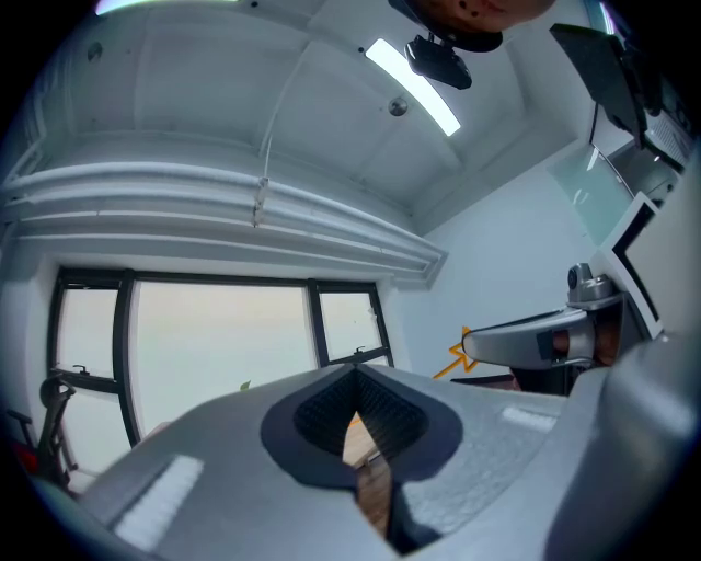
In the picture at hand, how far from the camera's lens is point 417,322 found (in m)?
2.065

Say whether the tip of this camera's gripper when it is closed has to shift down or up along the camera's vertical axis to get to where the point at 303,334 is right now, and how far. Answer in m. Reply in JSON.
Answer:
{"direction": "down", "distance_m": 0.447}

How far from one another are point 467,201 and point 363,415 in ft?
9.520

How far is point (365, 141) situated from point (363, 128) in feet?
0.573

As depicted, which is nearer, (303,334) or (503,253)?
(303,334)

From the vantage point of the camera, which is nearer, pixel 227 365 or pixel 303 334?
pixel 227 365

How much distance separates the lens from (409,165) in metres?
2.102

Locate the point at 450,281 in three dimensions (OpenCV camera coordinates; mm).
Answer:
(1452, -1, 2243)

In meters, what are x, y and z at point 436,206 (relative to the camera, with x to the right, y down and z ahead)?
(1.410, -1.259, 2.475)

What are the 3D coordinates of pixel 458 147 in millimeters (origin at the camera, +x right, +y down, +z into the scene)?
(1656, -2100, 1904)

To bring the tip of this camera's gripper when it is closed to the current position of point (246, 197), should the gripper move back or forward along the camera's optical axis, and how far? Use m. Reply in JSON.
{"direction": "forward", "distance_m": 0.788}

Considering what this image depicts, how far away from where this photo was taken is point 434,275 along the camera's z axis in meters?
2.471

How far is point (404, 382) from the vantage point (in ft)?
0.260

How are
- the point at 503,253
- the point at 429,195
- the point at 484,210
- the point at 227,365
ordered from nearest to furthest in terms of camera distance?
the point at 227,365, the point at 503,253, the point at 484,210, the point at 429,195

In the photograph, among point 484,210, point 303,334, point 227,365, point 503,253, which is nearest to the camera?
point 227,365

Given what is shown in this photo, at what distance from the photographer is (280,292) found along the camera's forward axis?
149.6cm

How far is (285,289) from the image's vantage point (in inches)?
60.25

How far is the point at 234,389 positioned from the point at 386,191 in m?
3.129

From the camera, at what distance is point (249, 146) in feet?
4.442

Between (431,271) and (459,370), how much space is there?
5.138ft

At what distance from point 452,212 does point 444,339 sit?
196.0cm

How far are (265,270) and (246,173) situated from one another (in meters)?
0.989

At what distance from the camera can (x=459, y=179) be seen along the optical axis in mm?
2125

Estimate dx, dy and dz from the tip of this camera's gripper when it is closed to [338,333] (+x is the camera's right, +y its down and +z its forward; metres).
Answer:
(-0.148, 0.489, 1.545)

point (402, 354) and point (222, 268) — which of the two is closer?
point (222, 268)

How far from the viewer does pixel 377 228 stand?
1397mm

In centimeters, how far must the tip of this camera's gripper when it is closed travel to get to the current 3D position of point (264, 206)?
118.6
